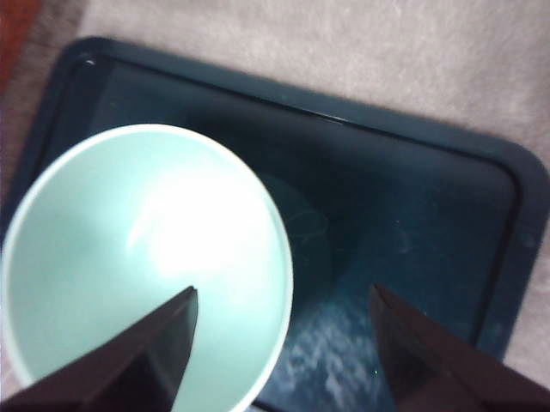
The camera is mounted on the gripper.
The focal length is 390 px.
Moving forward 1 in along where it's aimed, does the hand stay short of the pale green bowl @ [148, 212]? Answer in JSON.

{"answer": true}

